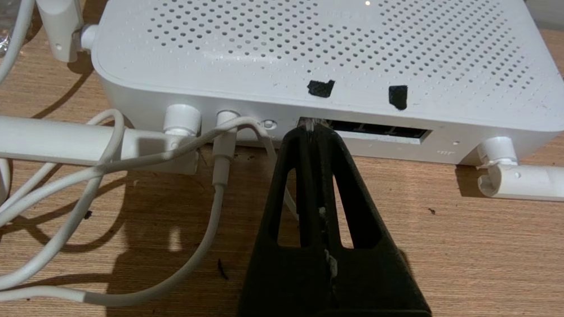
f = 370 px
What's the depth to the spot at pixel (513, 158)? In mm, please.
roughly 157 mm
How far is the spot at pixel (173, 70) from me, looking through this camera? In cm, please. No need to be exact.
roughly 14 cm
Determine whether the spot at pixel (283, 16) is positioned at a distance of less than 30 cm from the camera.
yes
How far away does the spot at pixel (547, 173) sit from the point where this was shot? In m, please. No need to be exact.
roughly 0.15 m
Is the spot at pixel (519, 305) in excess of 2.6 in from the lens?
yes
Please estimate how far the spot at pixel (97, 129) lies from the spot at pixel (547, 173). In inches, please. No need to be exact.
roughly 7 in
